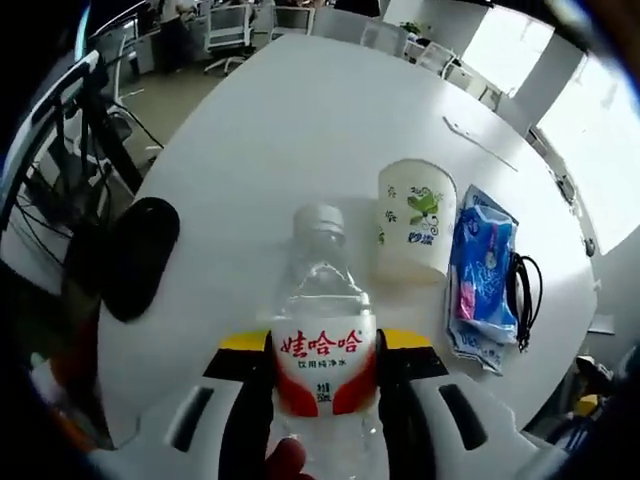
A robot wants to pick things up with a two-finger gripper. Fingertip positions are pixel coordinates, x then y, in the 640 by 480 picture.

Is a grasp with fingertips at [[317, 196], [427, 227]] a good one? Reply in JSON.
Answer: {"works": false, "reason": "finger_hits_object"}

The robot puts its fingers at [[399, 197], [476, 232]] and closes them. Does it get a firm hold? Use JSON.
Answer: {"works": false, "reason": "finger_hits_object"}

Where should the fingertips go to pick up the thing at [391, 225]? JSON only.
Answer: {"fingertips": [[358, 197], [453, 239]]}

